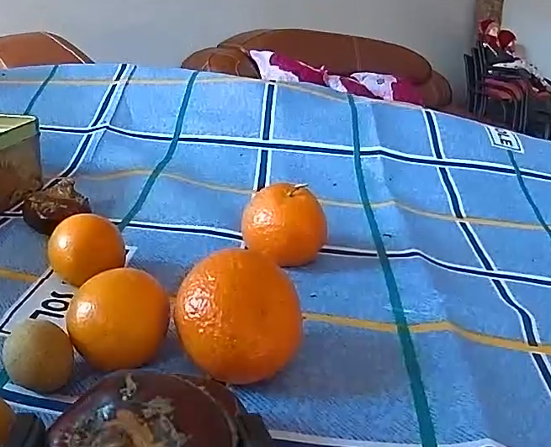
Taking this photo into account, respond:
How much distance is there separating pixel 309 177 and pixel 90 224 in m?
0.220

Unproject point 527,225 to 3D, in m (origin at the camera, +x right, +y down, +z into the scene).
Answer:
(0.200, -0.005, 0.373)

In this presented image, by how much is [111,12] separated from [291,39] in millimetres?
1039

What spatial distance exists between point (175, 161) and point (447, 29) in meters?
4.190

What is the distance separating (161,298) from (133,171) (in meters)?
0.214

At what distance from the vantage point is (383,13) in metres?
3.505

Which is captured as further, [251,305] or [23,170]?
[23,170]

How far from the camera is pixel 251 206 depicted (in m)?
0.278

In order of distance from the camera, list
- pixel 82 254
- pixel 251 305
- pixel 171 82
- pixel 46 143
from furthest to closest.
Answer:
pixel 171 82, pixel 46 143, pixel 82 254, pixel 251 305

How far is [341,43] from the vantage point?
10.203ft

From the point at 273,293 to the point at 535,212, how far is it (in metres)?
0.309

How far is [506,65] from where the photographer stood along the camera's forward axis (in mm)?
3567

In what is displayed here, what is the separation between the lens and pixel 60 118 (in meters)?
0.447

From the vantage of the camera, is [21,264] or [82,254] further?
[21,264]

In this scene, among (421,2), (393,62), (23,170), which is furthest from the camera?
(421,2)

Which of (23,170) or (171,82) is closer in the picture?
(23,170)

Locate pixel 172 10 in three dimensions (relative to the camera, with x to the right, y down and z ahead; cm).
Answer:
(-50.7, -119.6, 266.9)

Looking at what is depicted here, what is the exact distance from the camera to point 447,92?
363.4cm

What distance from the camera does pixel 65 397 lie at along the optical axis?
0.159 meters

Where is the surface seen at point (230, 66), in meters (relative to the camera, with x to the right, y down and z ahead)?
(-0.200, -0.821, 2.622)

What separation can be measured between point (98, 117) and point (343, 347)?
34.0cm

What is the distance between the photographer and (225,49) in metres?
2.743

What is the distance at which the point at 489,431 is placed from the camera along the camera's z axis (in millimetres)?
171
